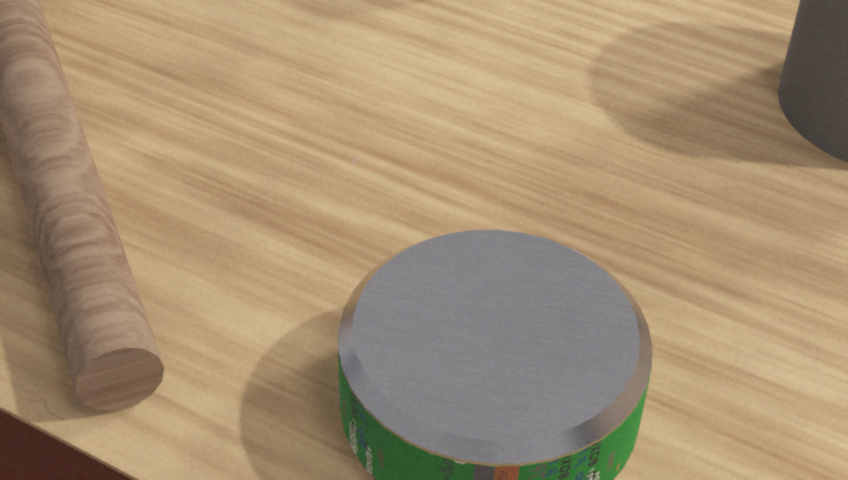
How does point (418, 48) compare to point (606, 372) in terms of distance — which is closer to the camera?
point (606, 372)

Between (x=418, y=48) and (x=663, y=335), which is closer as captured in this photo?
(x=663, y=335)

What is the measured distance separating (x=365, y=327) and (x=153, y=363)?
2.45 inches

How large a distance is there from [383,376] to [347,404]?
1.7cm

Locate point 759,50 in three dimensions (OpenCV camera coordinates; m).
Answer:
(0.130, -0.073, 0.513)

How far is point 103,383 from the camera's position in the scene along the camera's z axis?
0.367 meters

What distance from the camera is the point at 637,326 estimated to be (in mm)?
358

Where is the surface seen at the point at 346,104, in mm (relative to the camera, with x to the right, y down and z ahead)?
(-28, -49, 483)

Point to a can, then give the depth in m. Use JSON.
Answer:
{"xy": [492, 362], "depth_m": 0.347}

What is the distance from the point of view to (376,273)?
0.370 meters

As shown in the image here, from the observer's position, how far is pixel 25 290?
0.411m

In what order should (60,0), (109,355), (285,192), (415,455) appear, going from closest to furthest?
(415,455) → (109,355) → (285,192) → (60,0)

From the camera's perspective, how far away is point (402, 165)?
45.9 centimetres

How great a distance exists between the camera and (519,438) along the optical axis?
0.329 metres

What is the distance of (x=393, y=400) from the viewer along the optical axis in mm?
337

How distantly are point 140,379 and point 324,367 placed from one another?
5.4cm

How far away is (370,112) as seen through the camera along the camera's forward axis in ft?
1.575

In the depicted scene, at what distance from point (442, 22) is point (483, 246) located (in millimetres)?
169
